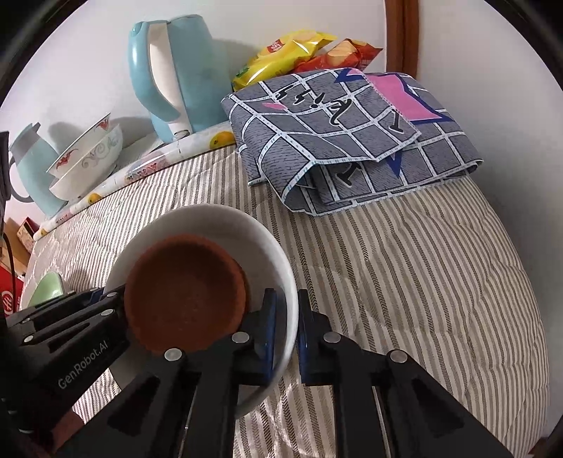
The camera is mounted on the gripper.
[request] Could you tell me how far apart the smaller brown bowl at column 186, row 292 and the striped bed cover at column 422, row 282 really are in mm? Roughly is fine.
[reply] 167
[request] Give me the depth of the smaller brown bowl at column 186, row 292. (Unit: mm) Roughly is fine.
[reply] 118
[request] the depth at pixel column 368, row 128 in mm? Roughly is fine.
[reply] 194
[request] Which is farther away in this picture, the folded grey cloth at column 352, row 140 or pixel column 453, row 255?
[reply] folded grey cloth at column 352, row 140
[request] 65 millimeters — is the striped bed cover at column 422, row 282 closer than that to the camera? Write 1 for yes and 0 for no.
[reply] 0
